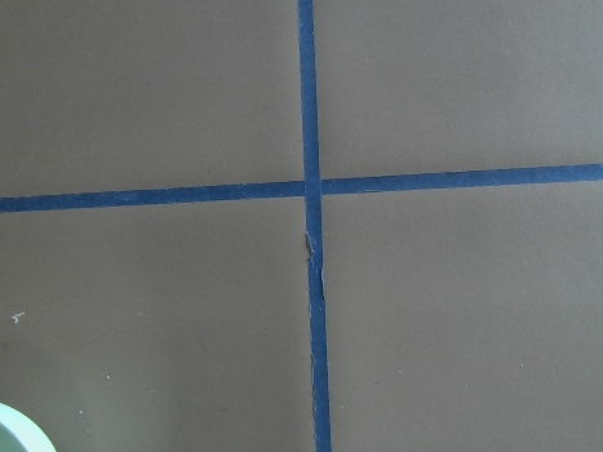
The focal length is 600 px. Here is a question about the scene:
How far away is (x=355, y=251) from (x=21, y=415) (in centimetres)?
22.7

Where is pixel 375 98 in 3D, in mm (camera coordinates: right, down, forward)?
(47, -81, 379)

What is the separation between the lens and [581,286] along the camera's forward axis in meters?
0.360

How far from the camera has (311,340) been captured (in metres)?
0.379

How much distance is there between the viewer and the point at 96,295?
398 millimetres

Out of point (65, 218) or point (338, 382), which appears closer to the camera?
point (338, 382)

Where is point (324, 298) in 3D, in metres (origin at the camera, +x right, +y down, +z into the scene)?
(0.015, 0.046, 0.379)

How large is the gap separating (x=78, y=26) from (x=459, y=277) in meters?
0.300

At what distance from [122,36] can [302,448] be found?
292 millimetres

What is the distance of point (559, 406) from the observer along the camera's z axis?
35.9cm

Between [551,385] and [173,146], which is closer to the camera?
[551,385]

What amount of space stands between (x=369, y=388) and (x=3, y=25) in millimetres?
343

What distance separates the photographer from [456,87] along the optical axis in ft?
1.223

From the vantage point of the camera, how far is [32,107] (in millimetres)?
407

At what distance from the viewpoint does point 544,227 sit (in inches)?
14.31

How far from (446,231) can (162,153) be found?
0.191 m

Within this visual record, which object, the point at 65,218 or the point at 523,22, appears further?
the point at 65,218

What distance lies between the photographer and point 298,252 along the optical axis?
38.2 centimetres

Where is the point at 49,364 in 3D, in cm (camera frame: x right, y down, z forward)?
(-16.5, 9.1, 40.1)

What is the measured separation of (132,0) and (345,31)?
0.471 ft

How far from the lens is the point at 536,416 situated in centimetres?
36.1
